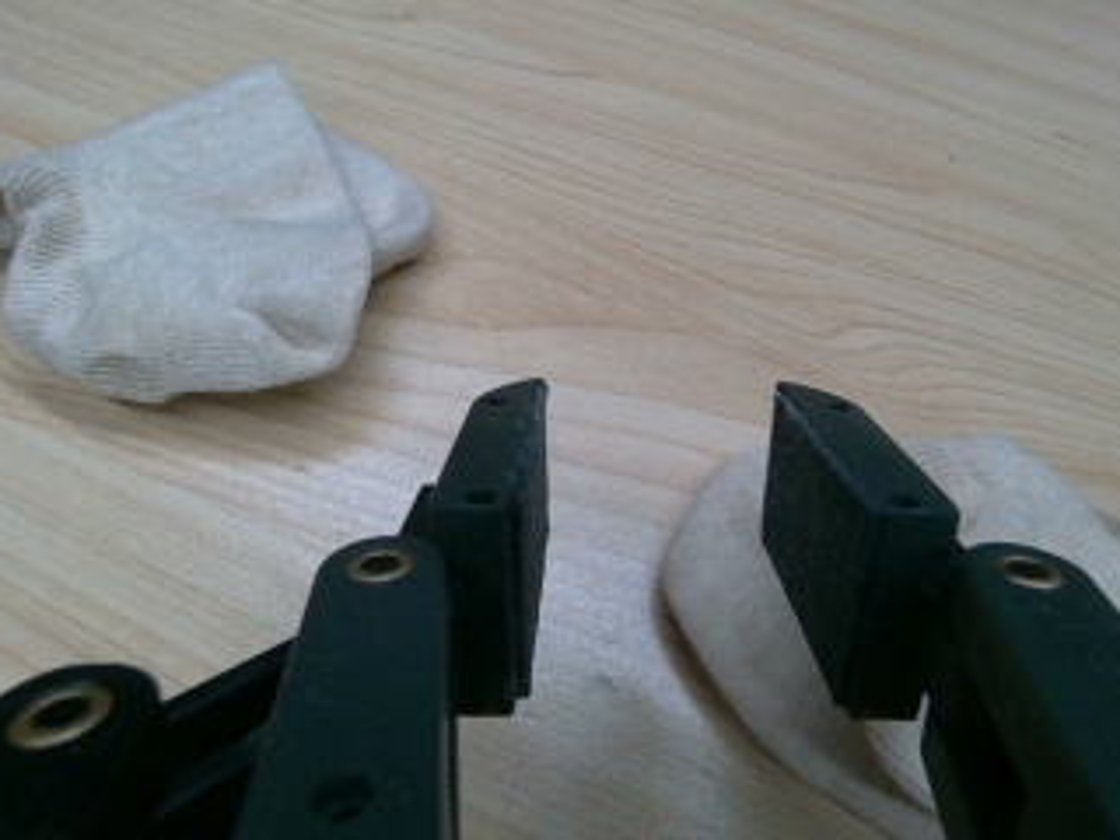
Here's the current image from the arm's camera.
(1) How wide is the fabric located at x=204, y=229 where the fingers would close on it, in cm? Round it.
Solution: Roughly 9 cm.
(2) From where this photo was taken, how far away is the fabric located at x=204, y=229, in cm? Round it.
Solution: It's 16 cm away.
